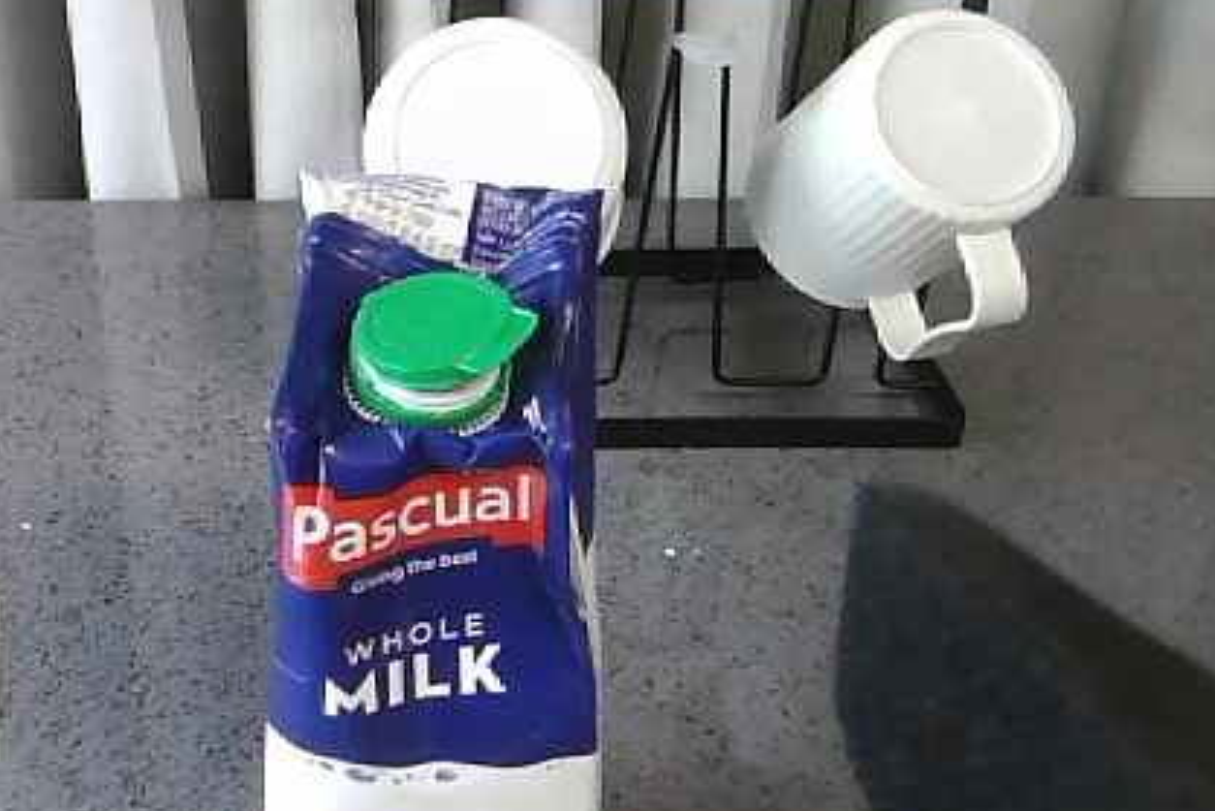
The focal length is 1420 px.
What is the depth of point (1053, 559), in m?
0.50
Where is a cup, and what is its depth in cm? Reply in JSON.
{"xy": [896, 178], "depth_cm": 44.8}
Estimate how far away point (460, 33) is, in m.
0.46
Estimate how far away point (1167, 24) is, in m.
0.71
